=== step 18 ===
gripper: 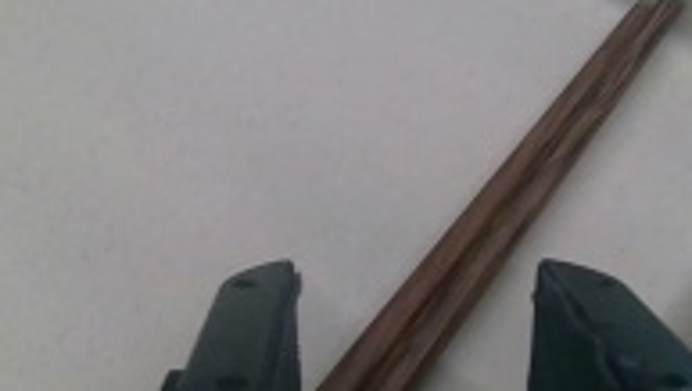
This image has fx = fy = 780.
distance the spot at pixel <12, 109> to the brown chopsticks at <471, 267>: 9 cm
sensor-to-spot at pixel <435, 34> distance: 16 cm
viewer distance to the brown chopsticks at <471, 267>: 12 cm
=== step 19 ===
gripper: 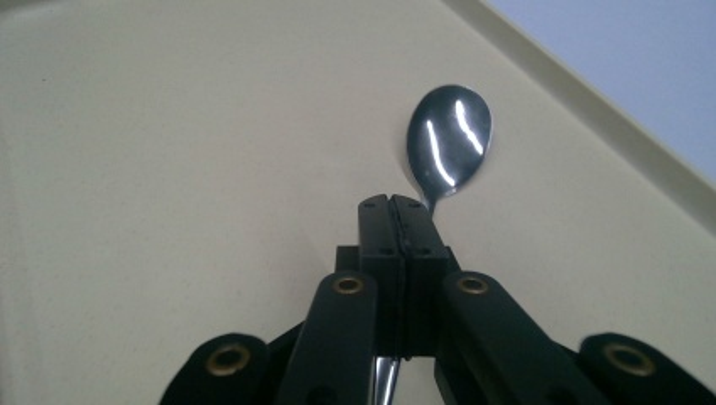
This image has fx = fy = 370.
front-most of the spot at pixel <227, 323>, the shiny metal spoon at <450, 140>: the spot at pixel <227, 323>
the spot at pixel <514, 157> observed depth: 17 cm
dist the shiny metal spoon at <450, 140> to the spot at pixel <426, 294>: 9 cm
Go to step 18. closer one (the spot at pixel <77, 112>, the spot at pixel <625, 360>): the spot at pixel <625, 360>
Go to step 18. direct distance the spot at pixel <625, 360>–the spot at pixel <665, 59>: 10 cm
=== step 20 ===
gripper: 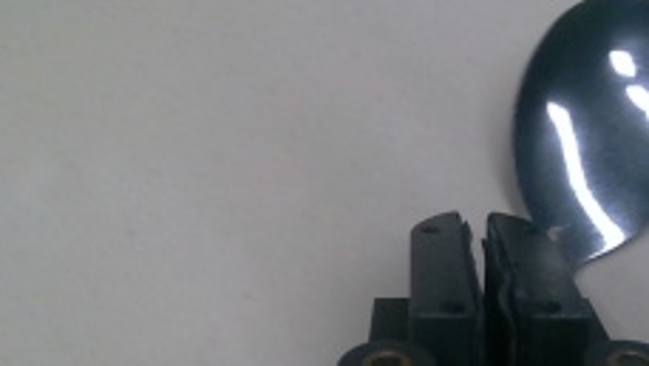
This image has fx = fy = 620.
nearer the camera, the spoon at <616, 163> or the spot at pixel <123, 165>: the spoon at <616, 163>
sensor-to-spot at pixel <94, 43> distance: 15 cm
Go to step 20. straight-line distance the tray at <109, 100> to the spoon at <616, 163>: 11 cm
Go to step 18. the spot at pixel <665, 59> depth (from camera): 15 cm
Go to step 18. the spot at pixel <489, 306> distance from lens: 13 cm
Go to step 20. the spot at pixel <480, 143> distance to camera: 12 cm
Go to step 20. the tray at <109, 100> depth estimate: 14 cm
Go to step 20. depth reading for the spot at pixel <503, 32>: 14 cm
